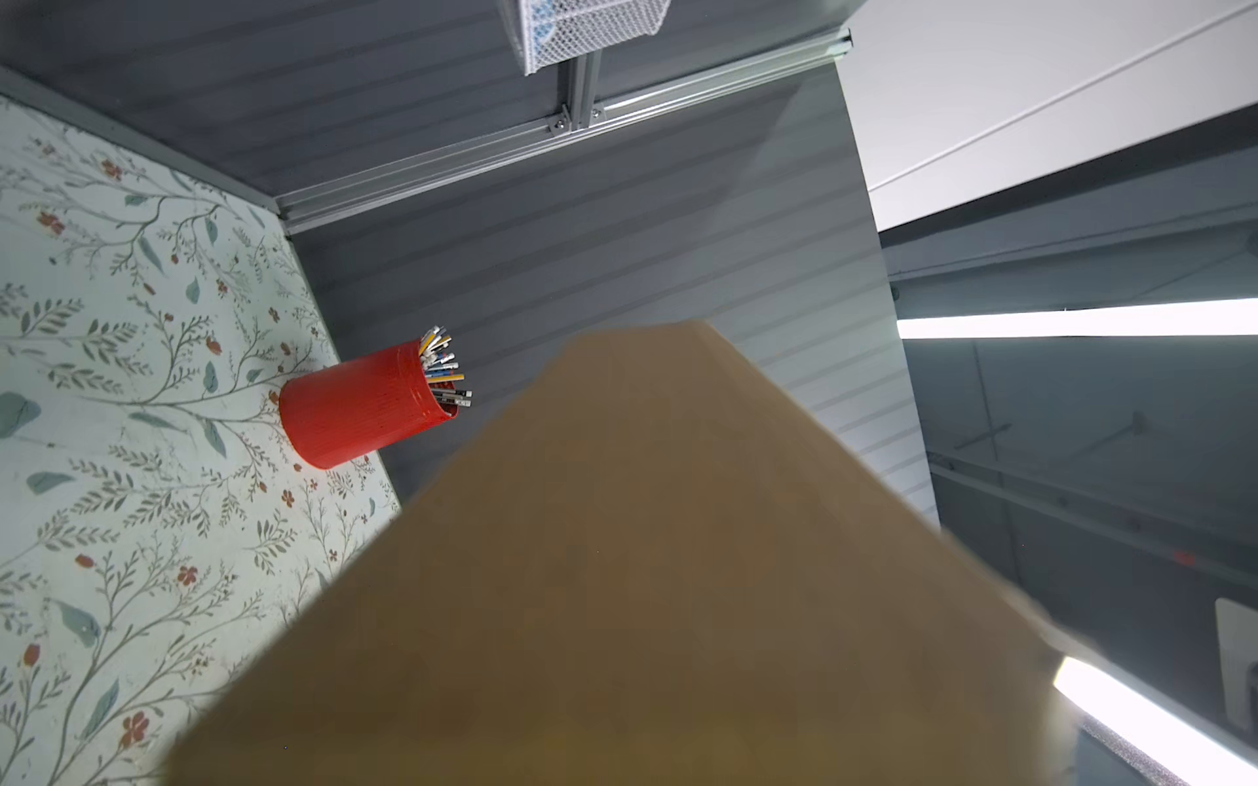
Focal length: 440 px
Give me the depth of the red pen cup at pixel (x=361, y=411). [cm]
Around 48.2 centimeters

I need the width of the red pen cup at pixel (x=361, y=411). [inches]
Around 3.8 inches

